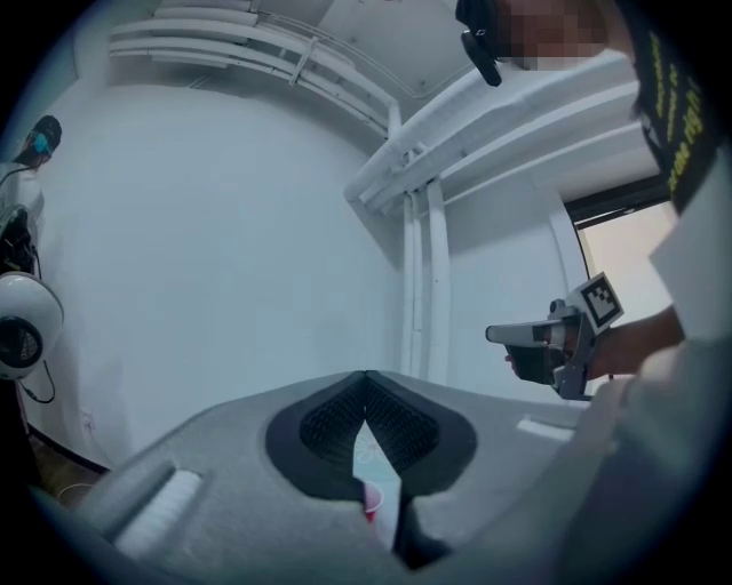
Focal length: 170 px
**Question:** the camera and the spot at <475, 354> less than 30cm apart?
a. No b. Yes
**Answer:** a

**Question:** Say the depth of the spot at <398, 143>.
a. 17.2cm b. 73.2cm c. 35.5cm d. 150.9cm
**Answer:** b

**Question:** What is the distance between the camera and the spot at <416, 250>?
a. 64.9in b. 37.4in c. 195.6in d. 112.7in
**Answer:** b

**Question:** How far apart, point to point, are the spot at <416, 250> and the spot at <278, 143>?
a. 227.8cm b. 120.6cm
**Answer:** b

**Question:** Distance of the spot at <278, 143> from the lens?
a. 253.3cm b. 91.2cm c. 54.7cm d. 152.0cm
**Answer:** b

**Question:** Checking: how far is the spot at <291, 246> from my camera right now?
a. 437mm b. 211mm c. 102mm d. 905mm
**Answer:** d

